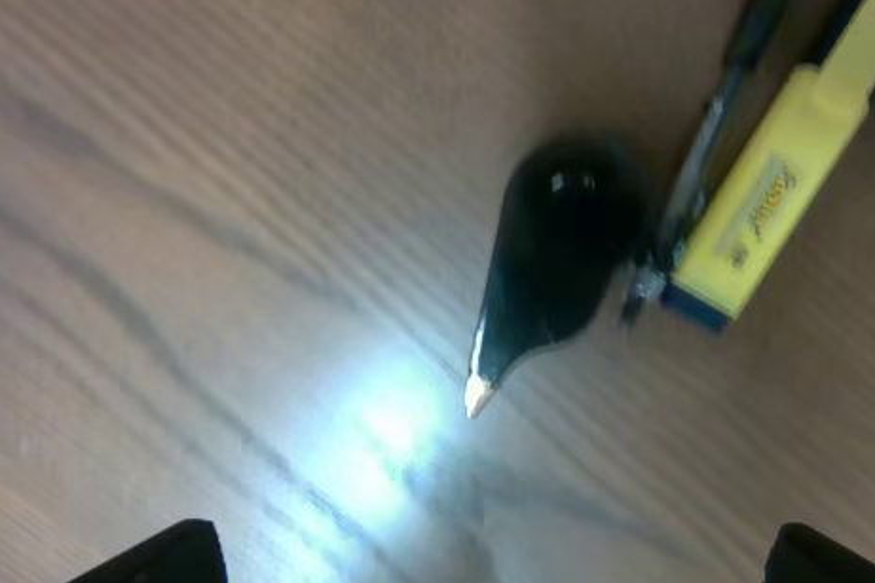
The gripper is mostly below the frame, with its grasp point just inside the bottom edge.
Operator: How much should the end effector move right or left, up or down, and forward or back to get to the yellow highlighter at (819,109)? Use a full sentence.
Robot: In gripper coordinates, the offset from the fingertips to the yellow highlighter at (819,109) is 9.8 cm to the right, 5.3 cm up and 12.2 cm forward.
